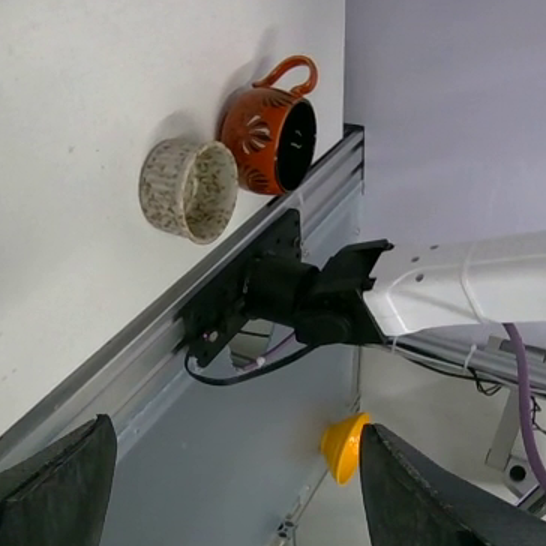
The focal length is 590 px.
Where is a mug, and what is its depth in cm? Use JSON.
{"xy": [269, 126], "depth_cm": 43.9}
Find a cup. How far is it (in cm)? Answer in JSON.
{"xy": [209, 182], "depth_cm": 45.0}
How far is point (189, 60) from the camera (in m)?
0.415
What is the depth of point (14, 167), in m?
0.318
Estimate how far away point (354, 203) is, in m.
0.776
